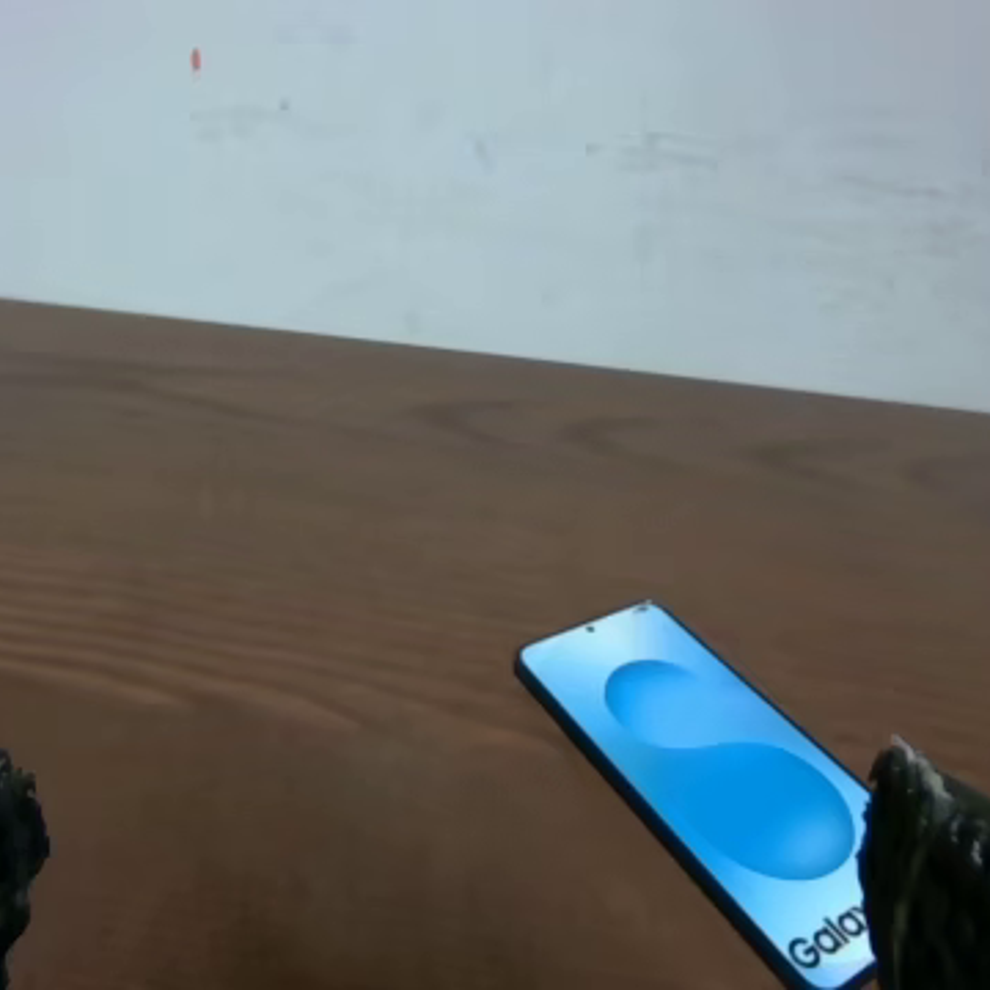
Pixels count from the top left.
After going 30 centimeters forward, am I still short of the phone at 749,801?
Nope
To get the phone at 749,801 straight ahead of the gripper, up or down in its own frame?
Down
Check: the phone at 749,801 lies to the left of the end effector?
Nope
